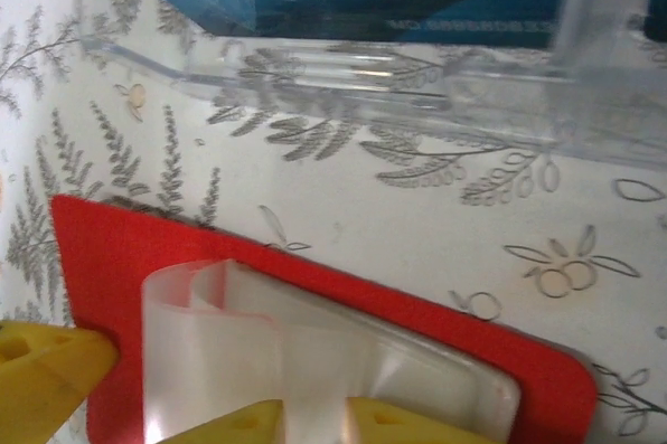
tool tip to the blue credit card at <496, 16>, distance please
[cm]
8.1 centimeters.
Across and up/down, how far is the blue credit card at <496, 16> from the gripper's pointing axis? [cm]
2.7 centimeters right / 7.7 centimeters up.
